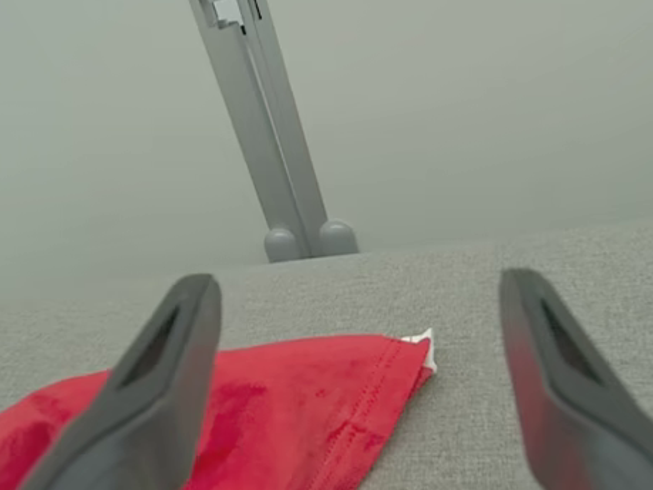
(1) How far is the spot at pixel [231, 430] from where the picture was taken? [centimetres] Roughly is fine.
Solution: 28 centimetres
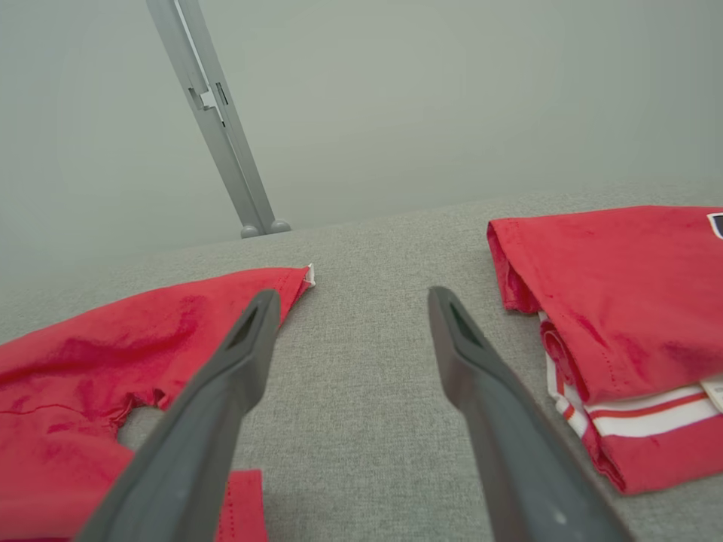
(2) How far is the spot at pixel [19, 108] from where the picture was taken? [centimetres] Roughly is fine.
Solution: 62 centimetres
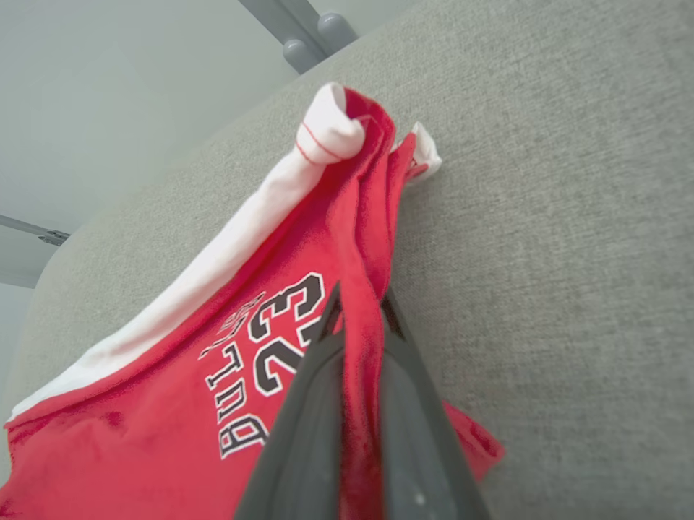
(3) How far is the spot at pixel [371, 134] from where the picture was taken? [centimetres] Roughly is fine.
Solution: 11 centimetres
